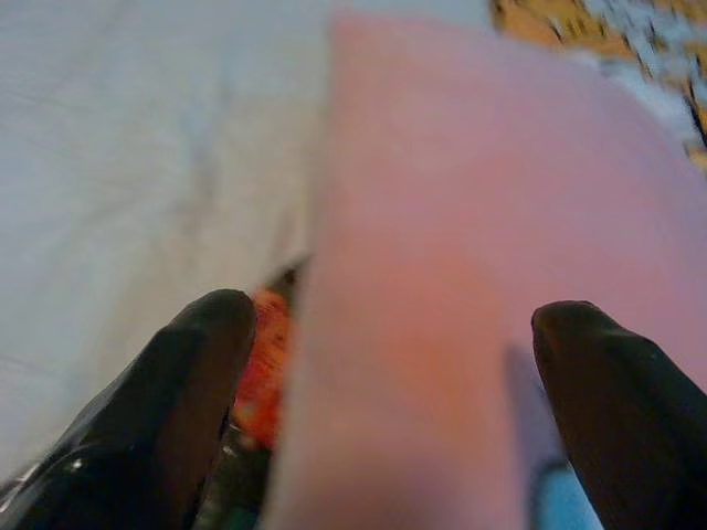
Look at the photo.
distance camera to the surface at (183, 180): 29 cm
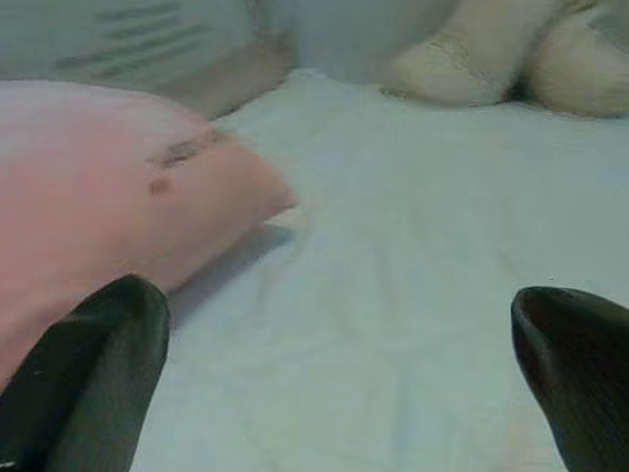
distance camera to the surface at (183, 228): 33 cm
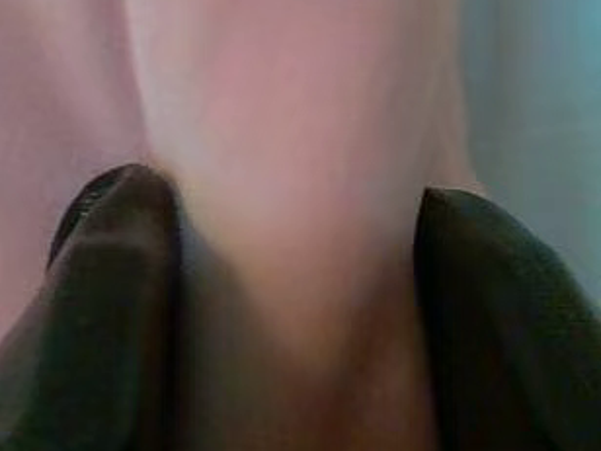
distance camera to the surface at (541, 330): 7 cm
